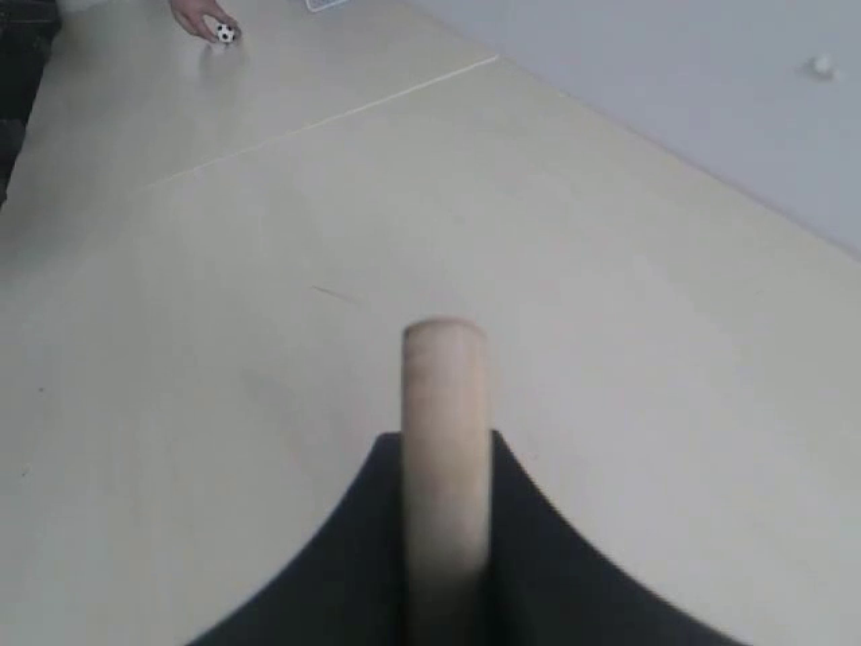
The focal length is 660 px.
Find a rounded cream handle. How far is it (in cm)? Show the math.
Pixel: (445, 390)
Edge pixels: (402, 481), (491, 481)
Size in the image = 491 − 402 = 89 px
Real size ≈ 1.2 cm
Depth = focal length × real size / size in the image = 660 × 1.2 / 89 = 8.9 cm
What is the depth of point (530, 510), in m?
0.093
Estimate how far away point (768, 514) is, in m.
0.354
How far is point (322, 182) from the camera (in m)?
0.760
